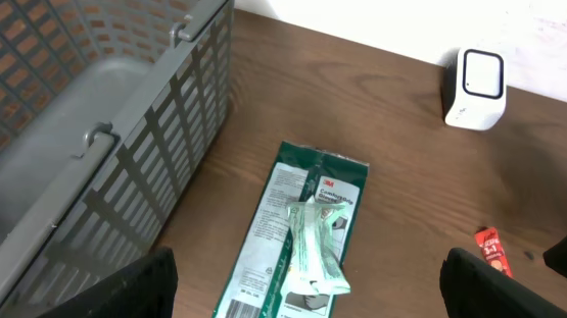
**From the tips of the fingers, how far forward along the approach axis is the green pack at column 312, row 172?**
Estimated 36.1 centimeters.

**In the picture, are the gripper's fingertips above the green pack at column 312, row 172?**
No.

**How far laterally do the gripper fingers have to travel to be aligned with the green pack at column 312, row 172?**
That's 0.8 centimeters to the right.

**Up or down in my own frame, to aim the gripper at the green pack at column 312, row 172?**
You'd move down.

